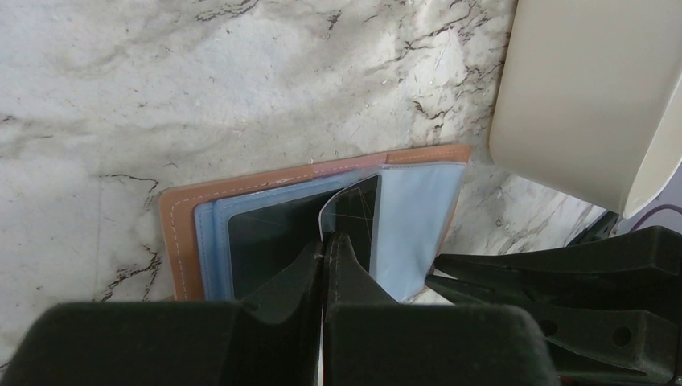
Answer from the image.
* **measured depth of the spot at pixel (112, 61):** 9.2 centimeters
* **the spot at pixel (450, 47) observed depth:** 16.9 centimeters
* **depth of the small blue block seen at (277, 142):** Not in this picture
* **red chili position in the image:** Not found
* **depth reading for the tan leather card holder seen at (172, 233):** 11.7 centimeters
